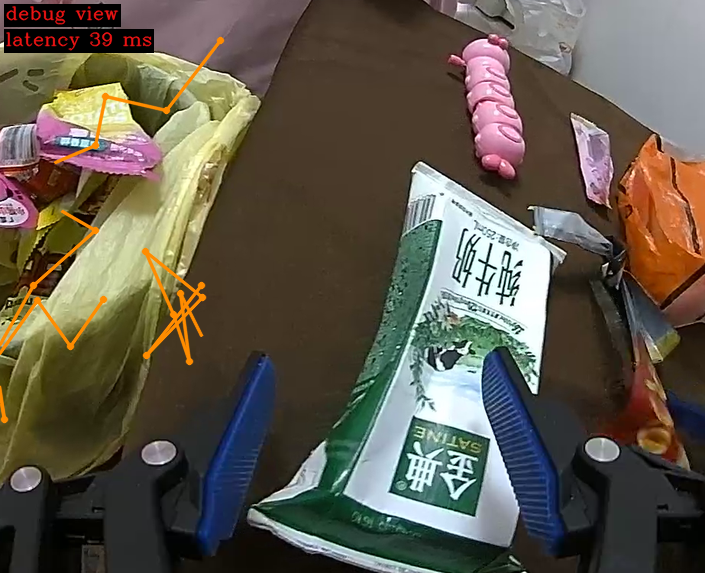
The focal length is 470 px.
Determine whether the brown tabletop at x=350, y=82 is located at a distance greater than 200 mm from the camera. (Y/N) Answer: Y
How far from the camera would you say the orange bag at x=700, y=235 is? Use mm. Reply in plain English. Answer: It's 224 mm away.
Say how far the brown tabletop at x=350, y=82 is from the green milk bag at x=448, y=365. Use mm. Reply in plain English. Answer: The distance is about 199 mm.
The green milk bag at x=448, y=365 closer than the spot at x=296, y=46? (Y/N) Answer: Y
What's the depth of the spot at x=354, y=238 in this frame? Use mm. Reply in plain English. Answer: Roughly 203 mm from the viewpoint.
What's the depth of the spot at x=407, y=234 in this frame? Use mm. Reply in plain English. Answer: It's roughly 179 mm from the lens.
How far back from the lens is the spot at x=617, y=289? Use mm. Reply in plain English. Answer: 233 mm or so.
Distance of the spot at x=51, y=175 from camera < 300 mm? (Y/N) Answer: Y
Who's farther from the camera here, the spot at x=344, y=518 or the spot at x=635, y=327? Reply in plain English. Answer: The spot at x=635, y=327, I'd say.
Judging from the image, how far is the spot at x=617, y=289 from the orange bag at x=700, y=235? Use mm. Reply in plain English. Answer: It's about 69 mm.
